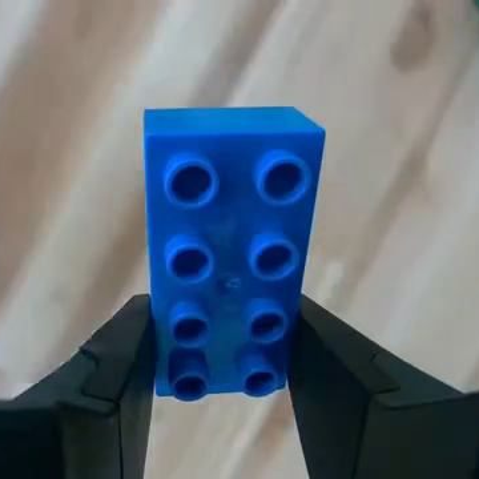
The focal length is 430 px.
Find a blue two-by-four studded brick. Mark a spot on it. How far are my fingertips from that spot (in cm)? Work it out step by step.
Where the fingertips would meet: at (219, 319), depth ≈ 11.0 cm
Blue two-by-four studded brick: at (232, 157), depth ≈ 7.7 cm
Ahead = object depth - fingertip depth = 7.7 - 11.0 = -3.3 cm
Right of the fingertips ≈ -0.1 cm
Down from the fingertips ≈ -3.4 cm
Total distance = √(ahead² + right² + down²) = √((-3.3)² + (-0.1)² + (-3.4)²) = 4.7 cm
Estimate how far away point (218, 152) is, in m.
0.077
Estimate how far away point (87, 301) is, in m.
0.190
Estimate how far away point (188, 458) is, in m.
0.206
